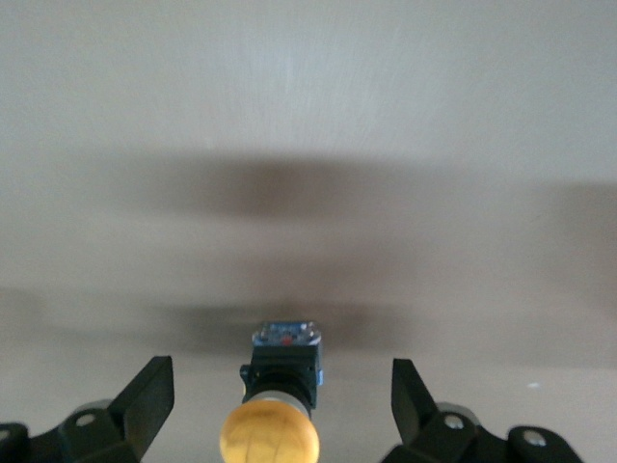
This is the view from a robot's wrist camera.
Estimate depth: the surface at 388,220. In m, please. 0.196 metres
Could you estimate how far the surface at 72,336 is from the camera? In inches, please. 8.2 inches
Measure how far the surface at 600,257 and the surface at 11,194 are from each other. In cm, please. 31.4 centimetres
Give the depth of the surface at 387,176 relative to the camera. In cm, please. 19.0 centimetres
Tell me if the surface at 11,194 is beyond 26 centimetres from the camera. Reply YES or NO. NO
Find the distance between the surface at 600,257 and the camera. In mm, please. 204 millimetres
